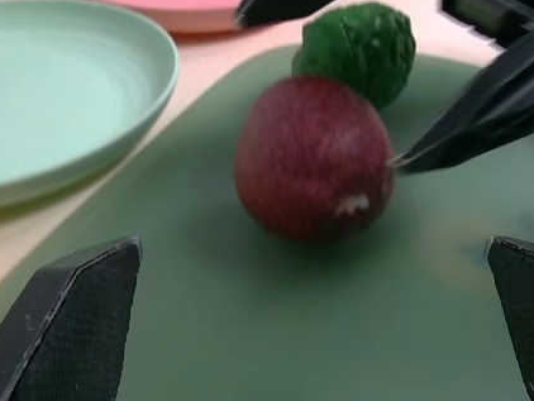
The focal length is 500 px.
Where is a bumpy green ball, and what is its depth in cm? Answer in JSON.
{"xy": [360, 44], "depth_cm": 23.0}
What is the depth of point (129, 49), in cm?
31.4
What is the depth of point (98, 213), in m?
0.216
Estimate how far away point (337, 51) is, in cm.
23.3
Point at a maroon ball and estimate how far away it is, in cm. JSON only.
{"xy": [314, 180], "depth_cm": 16.7}
